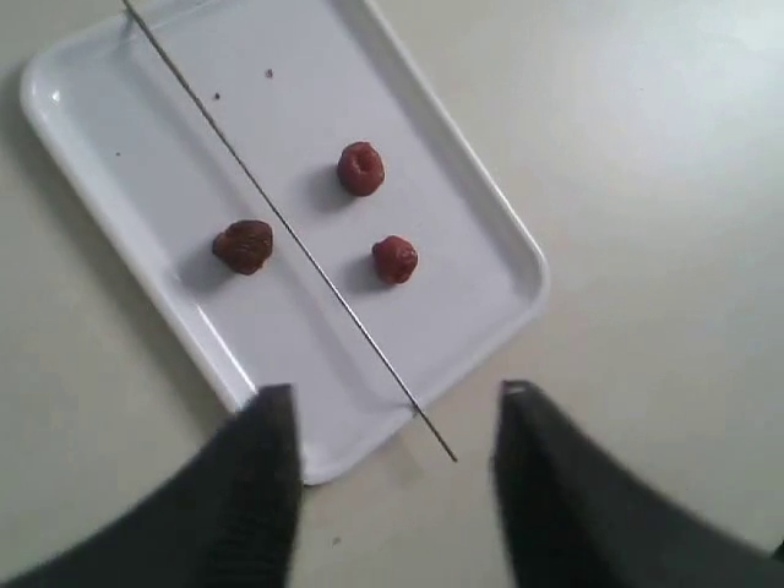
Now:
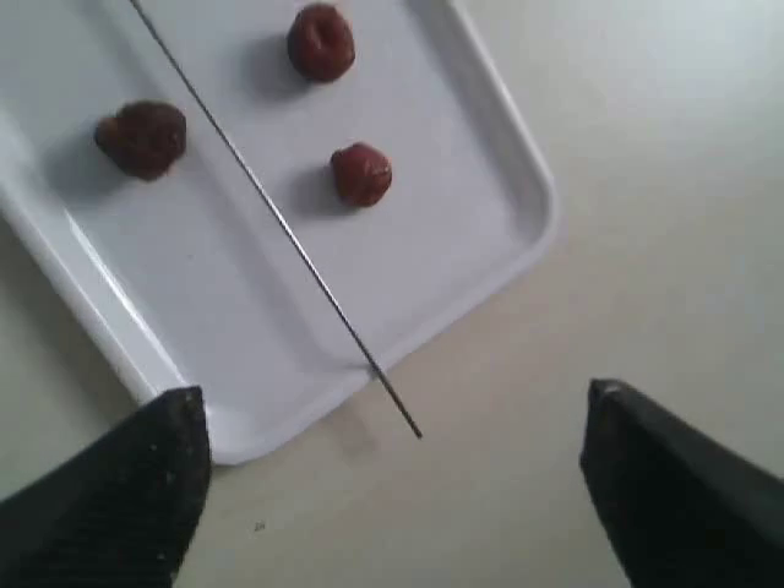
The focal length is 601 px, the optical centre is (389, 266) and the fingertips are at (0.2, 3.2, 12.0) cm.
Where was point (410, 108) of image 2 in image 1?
[428, 209]
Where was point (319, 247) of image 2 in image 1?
[368, 315]
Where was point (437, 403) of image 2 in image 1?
[467, 434]
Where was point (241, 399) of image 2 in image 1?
[318, 434]
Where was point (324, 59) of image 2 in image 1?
[363, 180]
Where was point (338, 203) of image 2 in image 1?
[379, 282]
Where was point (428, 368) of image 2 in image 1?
[457, 405]
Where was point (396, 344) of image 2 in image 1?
[430, 387]
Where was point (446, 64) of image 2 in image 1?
[452, 176]
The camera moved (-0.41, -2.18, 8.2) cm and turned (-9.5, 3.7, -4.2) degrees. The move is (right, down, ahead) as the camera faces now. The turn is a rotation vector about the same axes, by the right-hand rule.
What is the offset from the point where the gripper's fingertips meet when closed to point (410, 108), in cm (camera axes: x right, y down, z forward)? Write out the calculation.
Same point in image 1: (428, 209)
Lens distortion: small
Corrected for the turn = (428, 209) rotated by (9.5, -3.7, 4.2) degrees = (398, 108)
Shift in x = 398 - 410 = -12 px
Pixels from centre = 398 - 389 = 9 px
Depth = (focal length · move right - pixels from centre · move ahead) / shift = (601 · (-0.41) - 9 · 8.2) / (-12) = (-246.41 - 73.8) / (-12) = -320.21 / (-12) = 26.7 cm
Right of the camera = (x - centre x) · depth / focal length = (410 - 389) · 26.7 / 601 = 0.9 cm
Down from the camera = (y - centre y) · depth / focal length = (108 - 266) · 26.7 / 601 = -7.0 cm
Offset = (right, down, depth) - fingertips = (0.9, -7.0, 26.7) - (0.2, 3.2, 12.0) = (0.7, -10.2, 14.7) cm
Is that point where the fingertips would close? no
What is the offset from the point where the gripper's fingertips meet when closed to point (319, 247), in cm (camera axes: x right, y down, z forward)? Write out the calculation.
Same point in image 1: (368, 315)
Lens distortion: small
Corrected for the turn = (368, 315) rotated by (9.5, -3.7, 4.2) degrees = (329, 212)
Shift in y = 212 - 247 = -35 px
Pixels from centre = 212 - 266 = -54 px
Depth = (focal length · move down - pixels from centre · move ahead) / shift = (601 · (-2.18) - (-54) · 8.2) / (-35) = (-1310.18 - (-442.8)) / (-35) = -867.38 / (-35) = 24.8 cm
Right of the camera = (x - centre x) · depth / focal length = (319 - 389) · 24.8 / 601 = -2.9 cm
Down from the camera = (y - centre y) · depth / focal length = (247 - 266) · 24.8 / 601 = -0.8 cm
Offset = (right, down, depth) - fingertips = (-2.9, -0.8, 24.8) - (0.2, 3.2, 12.0) = (-3.1, -4.0, 12.8) cm
Is that point where the fingertips would close? no
